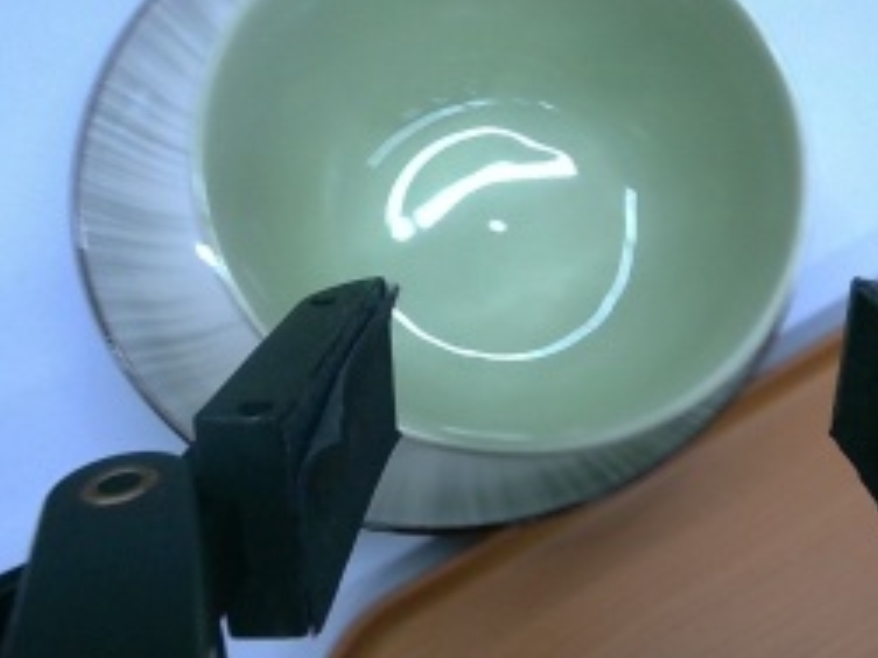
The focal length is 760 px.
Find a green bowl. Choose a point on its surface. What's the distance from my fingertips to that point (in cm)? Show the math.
Where the fingertips would meet: pixel (614, 338), depth ≈ 11.2 cm
Green bowl: pixel (501, 131), depth ≈ 22.0 cm
Ahead = object depth - fingertip depth = 22.0 - 11.2 = 10.8 cm
Right of the fingertips ≈ -2.2 cm
Down from the fingertips ≈ -5.3 cm
Straight-line distance = √(ahead² + right² + down²) = √(10.8² + (-2.2)² + (-5.3)²) = 12.2 cm
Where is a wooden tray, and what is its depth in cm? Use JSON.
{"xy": [722, 593], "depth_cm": 19.7}
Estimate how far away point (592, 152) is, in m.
0.219
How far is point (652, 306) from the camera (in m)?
0.205
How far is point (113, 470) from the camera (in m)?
0.068
